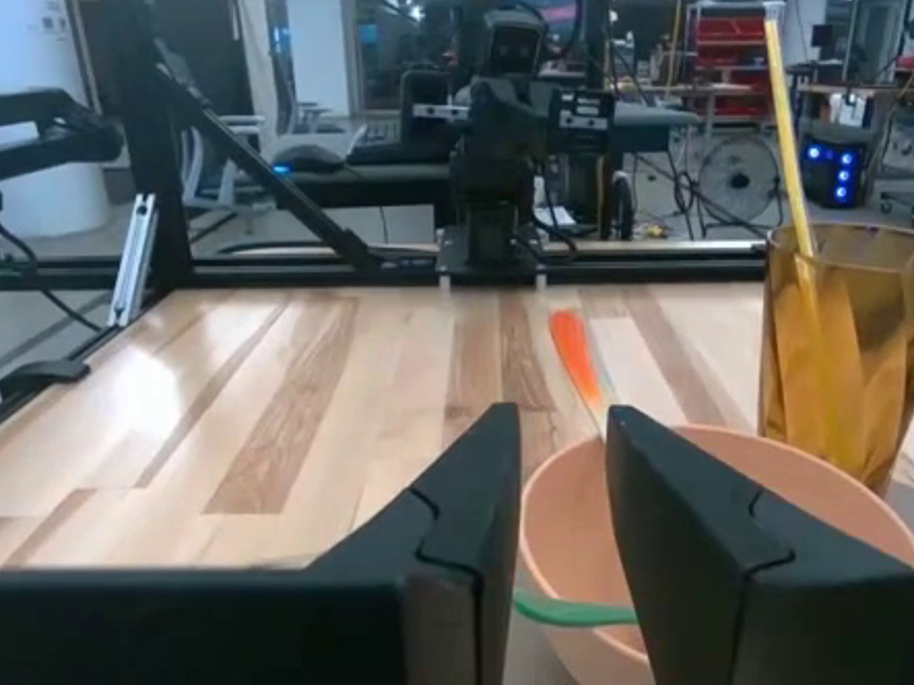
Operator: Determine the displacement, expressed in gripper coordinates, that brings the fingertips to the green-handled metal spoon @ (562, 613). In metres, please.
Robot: right: 0.009, down: 0.110, forward: 0.074
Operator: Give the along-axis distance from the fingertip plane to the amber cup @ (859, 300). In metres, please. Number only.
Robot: 0.180
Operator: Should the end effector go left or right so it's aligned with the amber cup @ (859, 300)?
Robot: right
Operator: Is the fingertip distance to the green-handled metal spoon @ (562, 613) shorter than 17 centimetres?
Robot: yes
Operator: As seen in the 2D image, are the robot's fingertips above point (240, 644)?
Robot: yes
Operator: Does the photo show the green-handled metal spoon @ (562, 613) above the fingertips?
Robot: no
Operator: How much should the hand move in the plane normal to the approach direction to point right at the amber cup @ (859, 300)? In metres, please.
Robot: right: 0.146, down: 0.039
